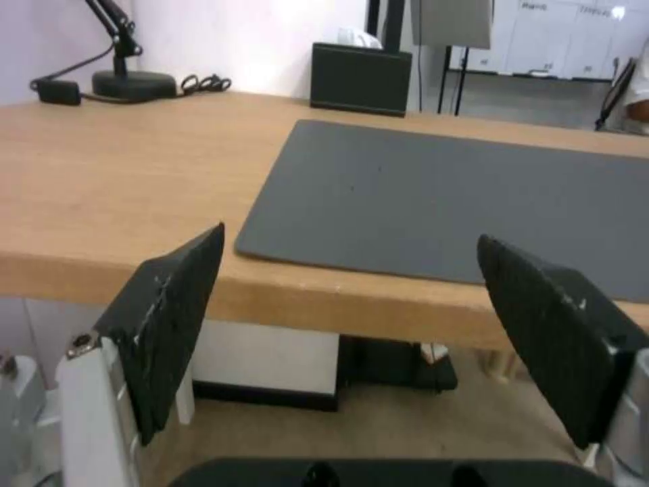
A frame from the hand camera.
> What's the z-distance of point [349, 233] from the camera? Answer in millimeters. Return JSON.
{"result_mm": 268}
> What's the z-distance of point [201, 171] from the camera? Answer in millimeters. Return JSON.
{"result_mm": 356}
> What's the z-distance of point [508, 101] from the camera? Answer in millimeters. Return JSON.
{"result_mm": 2880}
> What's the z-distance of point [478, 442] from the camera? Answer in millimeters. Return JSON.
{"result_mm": 1074}
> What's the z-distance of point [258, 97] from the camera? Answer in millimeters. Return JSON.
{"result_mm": 777}
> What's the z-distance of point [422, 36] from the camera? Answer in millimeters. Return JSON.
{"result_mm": 1972}
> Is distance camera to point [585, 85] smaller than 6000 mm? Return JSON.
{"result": true}
